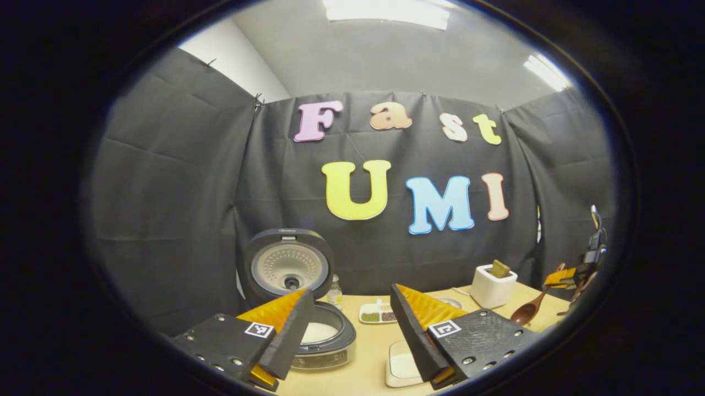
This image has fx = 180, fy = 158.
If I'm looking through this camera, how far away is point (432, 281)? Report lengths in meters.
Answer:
0.774
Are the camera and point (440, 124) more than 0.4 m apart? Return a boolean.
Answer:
true
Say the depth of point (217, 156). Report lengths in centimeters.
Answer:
76.4
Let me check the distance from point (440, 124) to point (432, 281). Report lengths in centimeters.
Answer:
102.8
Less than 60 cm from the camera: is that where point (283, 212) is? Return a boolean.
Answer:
false
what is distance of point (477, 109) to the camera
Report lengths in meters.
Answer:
0.860
